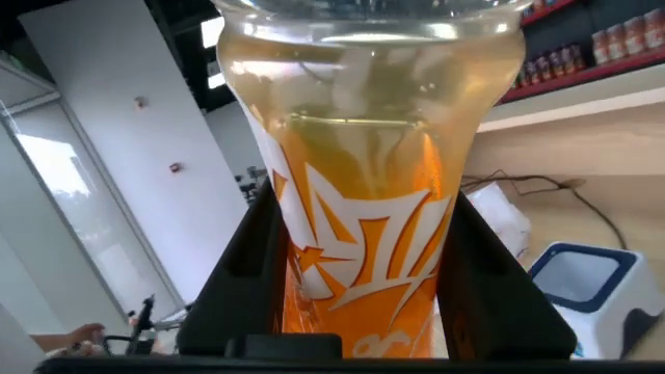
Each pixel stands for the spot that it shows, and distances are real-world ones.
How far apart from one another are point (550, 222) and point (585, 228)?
0.060m

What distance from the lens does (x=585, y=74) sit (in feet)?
6.096

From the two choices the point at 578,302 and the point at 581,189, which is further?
the point at 581,189

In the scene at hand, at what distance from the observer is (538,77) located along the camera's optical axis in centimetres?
211.6

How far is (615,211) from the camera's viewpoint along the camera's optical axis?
19.36 inches

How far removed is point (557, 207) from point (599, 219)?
0.298 ft

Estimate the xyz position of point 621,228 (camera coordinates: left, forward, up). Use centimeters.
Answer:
(-39.2, 45.3, -5.3)

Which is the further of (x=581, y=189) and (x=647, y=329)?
(x=581, y=189)

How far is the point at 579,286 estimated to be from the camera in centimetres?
31.6

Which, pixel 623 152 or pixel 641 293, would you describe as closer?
pixel 641 293

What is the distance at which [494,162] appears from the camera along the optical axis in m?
0.891

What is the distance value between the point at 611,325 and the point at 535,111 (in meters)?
0.437

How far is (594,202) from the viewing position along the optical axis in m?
0.538

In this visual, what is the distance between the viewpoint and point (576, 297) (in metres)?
0.309

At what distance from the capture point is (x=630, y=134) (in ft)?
1.824

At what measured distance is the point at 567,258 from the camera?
352 millimetres

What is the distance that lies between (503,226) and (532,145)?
13.67 inches

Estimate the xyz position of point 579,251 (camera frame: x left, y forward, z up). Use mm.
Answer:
(-259, 351, -66)

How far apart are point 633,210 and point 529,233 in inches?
5.36

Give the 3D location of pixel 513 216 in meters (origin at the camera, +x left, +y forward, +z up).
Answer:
(-0.281, 0.519, -0.044)

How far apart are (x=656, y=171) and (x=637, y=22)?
1570 millimetres
